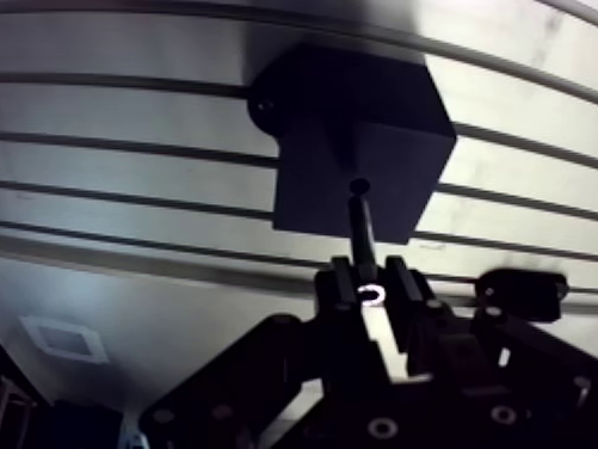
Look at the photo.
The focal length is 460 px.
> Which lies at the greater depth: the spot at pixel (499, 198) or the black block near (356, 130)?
The spot at pixel (499, 198)
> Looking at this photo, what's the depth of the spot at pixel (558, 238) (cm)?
Approximately 34 cm
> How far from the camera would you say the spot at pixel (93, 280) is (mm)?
Approximately 373 mm
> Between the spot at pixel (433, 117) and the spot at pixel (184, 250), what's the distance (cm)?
Approximately 24 cm
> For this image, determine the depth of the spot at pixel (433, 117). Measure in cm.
Approximately 20 cm
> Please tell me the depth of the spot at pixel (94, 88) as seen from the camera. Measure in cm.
Approximately 25 cm
